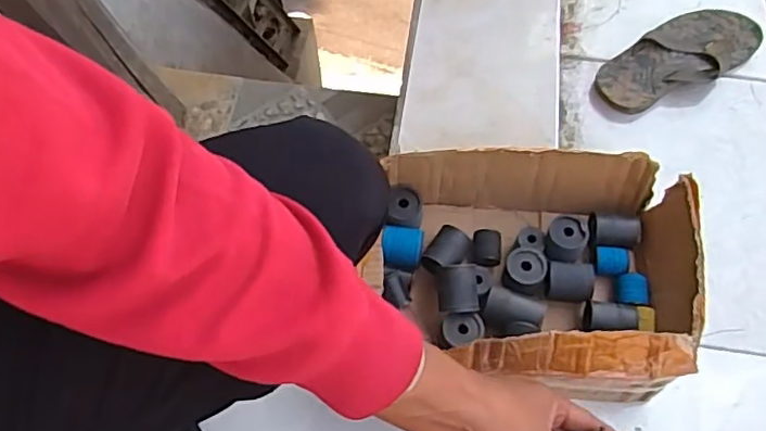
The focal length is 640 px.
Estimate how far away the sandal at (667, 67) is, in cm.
90.6
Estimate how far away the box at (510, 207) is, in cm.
69.2
